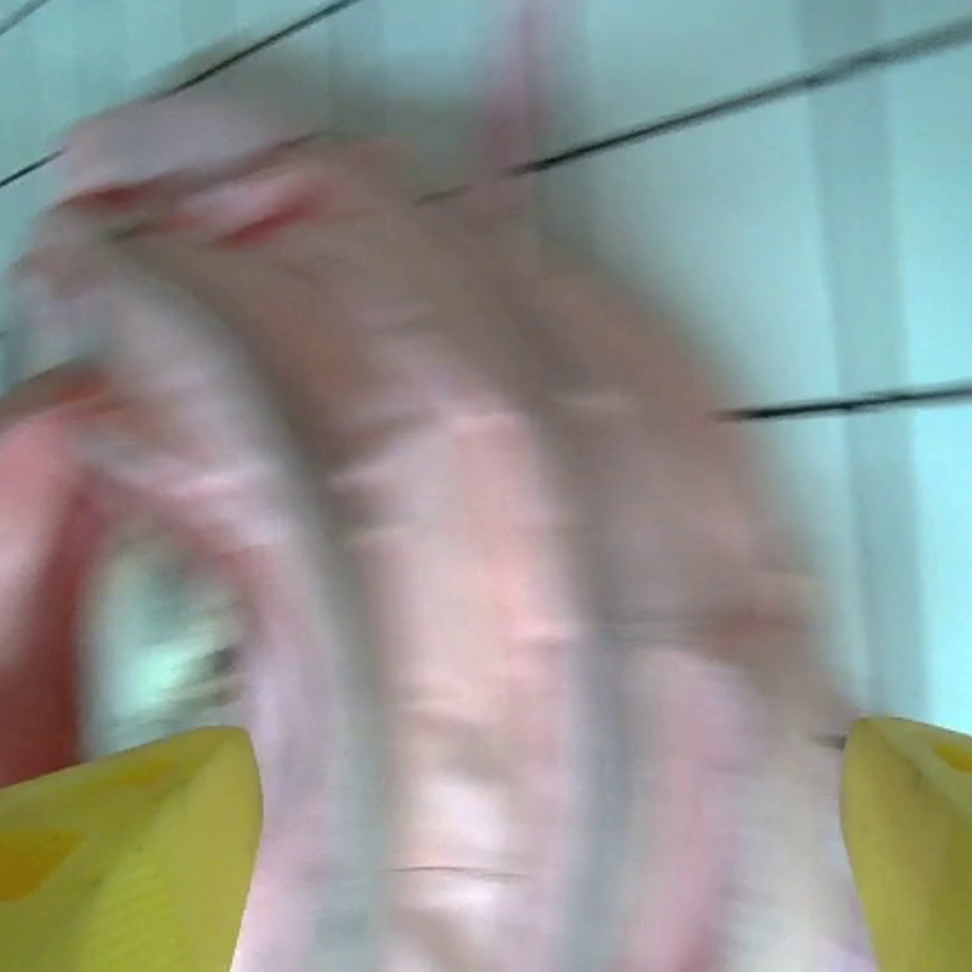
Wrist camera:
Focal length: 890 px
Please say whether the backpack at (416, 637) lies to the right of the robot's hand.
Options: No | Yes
No

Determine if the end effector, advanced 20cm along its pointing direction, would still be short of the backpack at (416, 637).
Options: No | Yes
No

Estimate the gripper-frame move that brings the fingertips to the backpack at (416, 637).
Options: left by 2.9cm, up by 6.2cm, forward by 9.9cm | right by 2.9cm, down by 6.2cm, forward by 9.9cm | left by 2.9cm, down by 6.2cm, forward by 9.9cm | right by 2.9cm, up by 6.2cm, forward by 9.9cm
left by 2.9cm, down by 6.2cm, forward by 9.9cm

